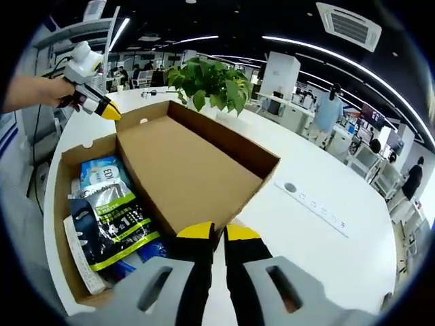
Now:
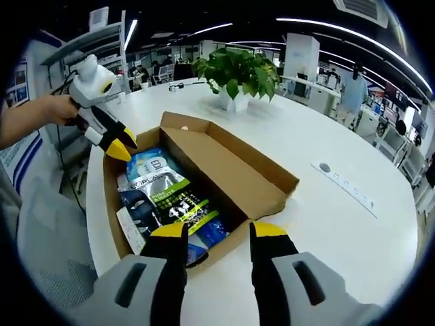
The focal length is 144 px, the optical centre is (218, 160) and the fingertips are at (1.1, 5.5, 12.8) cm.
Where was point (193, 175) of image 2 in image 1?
[138, 190]
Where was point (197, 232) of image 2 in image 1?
[137, 252]
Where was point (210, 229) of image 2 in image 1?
[151, 251]
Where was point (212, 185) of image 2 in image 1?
[152, 204]
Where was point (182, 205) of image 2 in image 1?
[122, 221]
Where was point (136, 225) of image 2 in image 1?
[78, 237]
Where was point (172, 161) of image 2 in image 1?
[123, 172]
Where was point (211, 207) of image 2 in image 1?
[152, 227]
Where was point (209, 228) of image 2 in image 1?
[150, 249]
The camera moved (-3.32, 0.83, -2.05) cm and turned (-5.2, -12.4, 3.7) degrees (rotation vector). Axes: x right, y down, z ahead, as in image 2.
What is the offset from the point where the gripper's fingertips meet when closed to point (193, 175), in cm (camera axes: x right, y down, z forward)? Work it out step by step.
Same point in image 1: (138, 190)
Lens distortion: too large to triangulate
Depth ≈ 24.2 cm
Right of the camera = (x - centre x) · depth / focal length = (193 - 218) · 24.2 / 144 = -4.2 cm
Down from the camera = (y - centre y) · depth / focal length = (175 - 160) · 24.2 / 144 = 2.5 cm
Offset = (right, down, depth) - fingertips = (-4.2, 2.5, 24.2) - (1.1, 5.5, 12.8) = (-5.3, -3.0, 11.4) cm
Between the fingers? no
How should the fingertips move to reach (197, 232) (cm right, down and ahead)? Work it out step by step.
Same point in image 1: (137, 252)
Lens distortion: too large to triangulate
Depth ≈ 17.1 cm
Right of the camera ≈ -2.8 cm
Down from the camera ≈ 9.5 cm
Offset = (right, down, depth) - fingertips = (-2.8, 9.5, 17.1) - (1.1, 5.5, 12.8) = (-3.9, 4.0, 4.3) cm
Between the fingers? no
